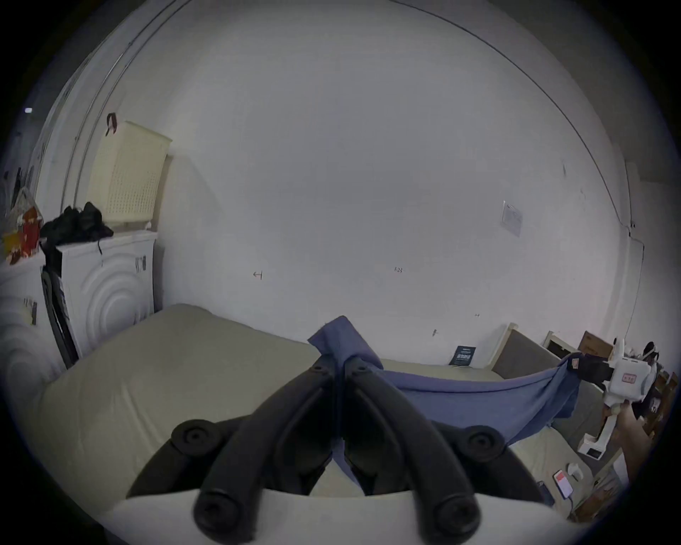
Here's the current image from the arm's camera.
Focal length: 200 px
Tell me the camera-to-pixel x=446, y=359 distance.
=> 106.7 centimeters
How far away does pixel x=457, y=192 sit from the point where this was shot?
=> 86.3 centimeters
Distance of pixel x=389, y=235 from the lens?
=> 89.3 centimeters
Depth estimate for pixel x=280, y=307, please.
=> 93.7 centimeters
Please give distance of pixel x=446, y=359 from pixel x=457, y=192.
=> 96.8 centimeters
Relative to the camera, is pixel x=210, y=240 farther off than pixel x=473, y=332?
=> No
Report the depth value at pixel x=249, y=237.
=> 86.1 centimeters
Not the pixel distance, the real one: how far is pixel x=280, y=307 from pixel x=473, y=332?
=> 114.2 centimeters
